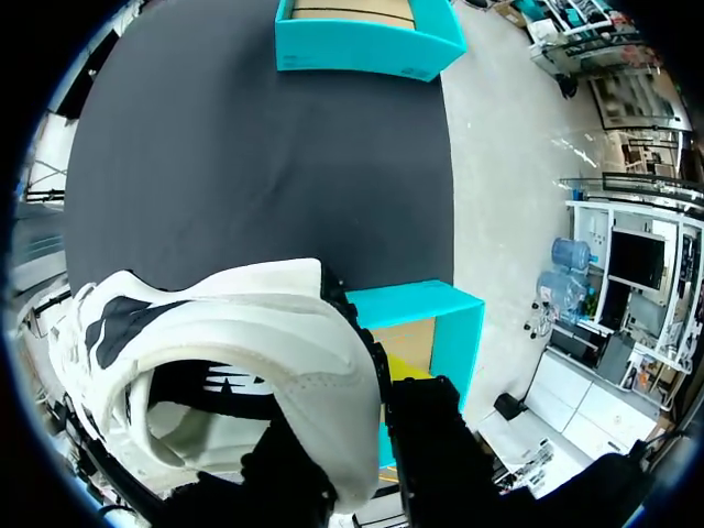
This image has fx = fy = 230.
Q1. Find the distance between pixel <278, 123> and the camera.
A1. ~30.2 centimetres.

Q2. If I drew a straight line from pixel <292, 162> to pixel <452, 231>, how long would it be?
A2. ~32.0 centimetres.

Q3. Determine the distance from pixel <278, 123> to pixel <493, 136>.
A3. ~160.6 centimetres.

Q4. Is it more than 200 centimetres from the camera to pixel <493, 136>? Return a boolean.
A4. False

Q5. From the camera, how far is pixel <488, 328>?
A5. ~161.1 centimetres.

Q6. For this image, determine the depth of pixel <452, 231>.
A6. ~43.1 centimetres.

